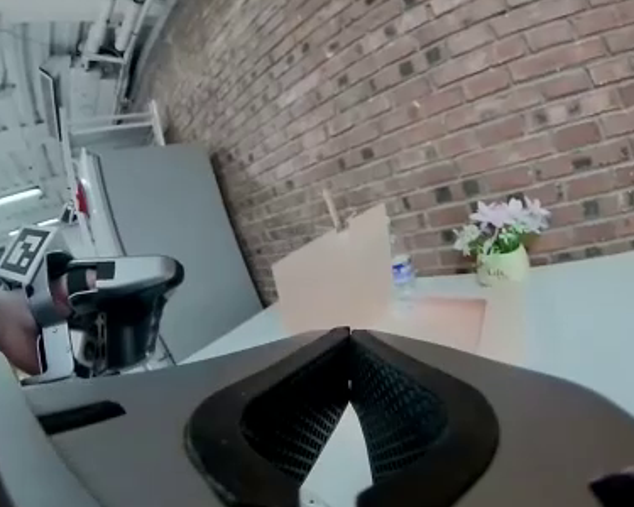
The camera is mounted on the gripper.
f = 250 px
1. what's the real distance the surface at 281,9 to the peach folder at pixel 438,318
That's roughly 110.7 centimeters.
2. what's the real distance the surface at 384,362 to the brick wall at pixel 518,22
That's roughly 72.0 centimeters.
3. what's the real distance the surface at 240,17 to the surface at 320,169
That's roughly 78.0 centimeters.
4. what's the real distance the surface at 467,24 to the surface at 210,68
That's roughly 116.4 centimeters.
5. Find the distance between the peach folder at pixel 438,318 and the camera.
The camera is 52.7 centimeters from the peach folder at pixel 438,318.
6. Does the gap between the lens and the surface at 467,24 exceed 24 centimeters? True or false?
true
